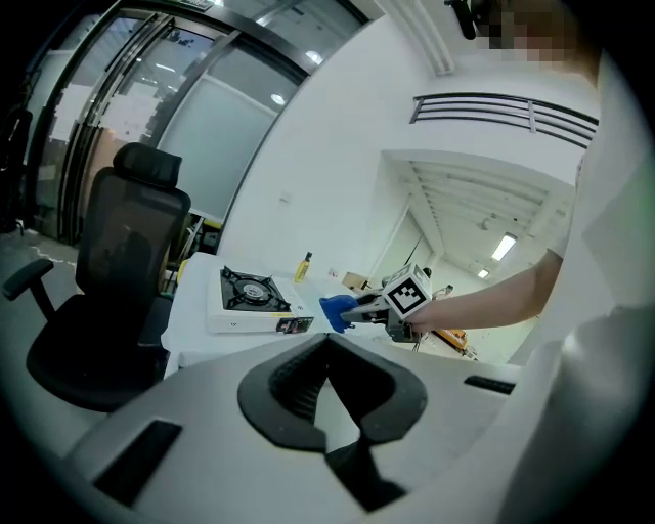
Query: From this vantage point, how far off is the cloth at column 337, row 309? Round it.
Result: About 0.3 m
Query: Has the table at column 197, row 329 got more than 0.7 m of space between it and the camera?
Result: No
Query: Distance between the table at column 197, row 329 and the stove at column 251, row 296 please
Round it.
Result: About 0.2 m
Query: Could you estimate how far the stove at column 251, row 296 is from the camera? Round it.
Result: About 0.4 m
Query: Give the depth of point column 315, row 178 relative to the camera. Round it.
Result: About 1.4 m
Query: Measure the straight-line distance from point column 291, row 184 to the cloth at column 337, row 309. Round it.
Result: About 1.3 m
